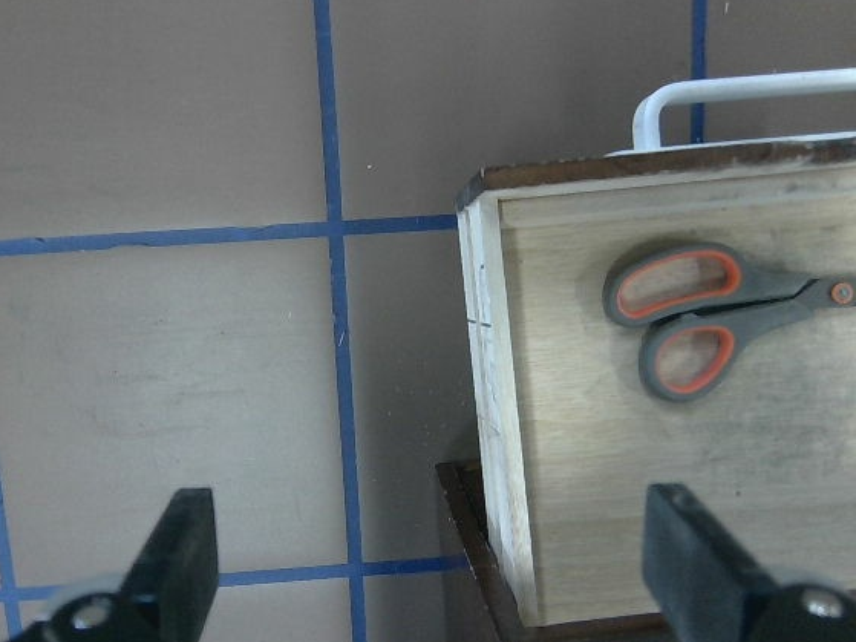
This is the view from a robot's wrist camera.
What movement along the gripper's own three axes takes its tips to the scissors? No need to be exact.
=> The scissors is 15 centimetres right, 1 centimetre up and 21 centimetres forward.
